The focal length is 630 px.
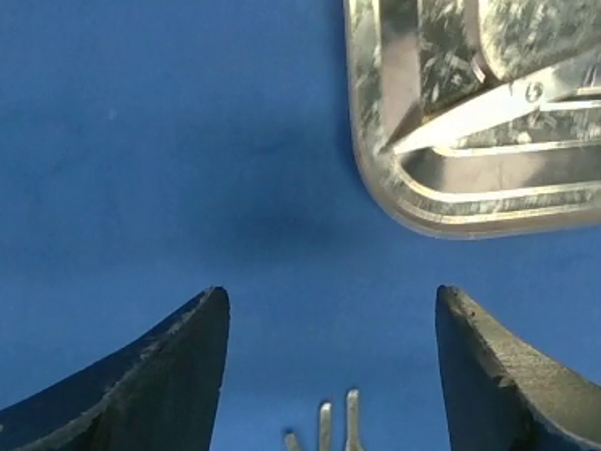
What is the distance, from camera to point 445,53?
0.174 metres

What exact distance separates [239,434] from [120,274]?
0.227 feet

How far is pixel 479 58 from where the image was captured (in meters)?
0.175

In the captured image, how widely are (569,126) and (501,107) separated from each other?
0.023 meters

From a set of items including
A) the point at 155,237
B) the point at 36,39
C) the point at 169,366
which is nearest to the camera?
the point at 169,366

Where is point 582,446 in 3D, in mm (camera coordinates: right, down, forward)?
(27, 21, 59)

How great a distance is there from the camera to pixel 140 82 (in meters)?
0.175

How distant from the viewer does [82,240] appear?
0.191 m

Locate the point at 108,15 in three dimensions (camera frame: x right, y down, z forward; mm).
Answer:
(-50, -56, 168)

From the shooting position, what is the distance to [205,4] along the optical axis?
16.8 centimetres

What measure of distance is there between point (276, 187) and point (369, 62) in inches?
1.79

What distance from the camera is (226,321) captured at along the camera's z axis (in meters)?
0.148

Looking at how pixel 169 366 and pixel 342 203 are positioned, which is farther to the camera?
pixel 342 203

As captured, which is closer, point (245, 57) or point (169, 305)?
point (245, 57)

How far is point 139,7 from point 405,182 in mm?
88

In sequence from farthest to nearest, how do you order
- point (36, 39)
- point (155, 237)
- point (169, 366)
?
point (155, 237)
point (36, 39)
point (169, 366)

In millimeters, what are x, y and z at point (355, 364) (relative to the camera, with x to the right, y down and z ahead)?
(19, 46, 210)

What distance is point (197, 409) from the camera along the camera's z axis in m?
0.120

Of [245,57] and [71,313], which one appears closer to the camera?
[245,57]

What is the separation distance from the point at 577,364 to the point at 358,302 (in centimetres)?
8.2

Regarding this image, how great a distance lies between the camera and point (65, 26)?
16.9cm

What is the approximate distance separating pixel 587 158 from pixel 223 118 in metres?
0.111

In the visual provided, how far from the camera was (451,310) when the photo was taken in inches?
4.86
